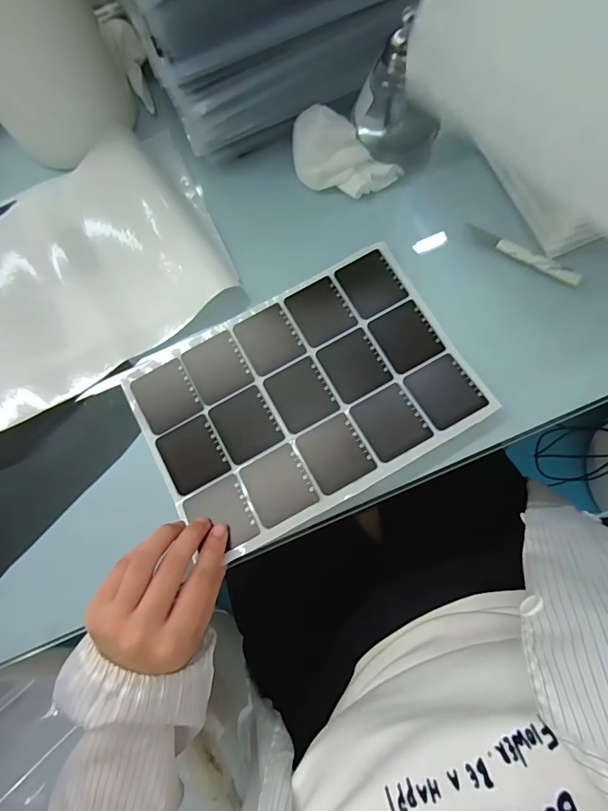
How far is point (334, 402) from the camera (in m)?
0.332
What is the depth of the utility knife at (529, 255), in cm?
35.1
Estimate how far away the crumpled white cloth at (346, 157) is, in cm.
36.4
